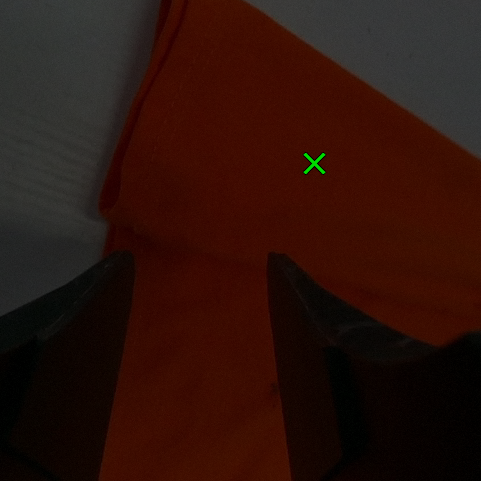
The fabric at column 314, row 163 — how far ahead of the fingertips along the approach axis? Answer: roughly 8 cm
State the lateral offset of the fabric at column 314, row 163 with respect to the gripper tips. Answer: 5 cm to the right
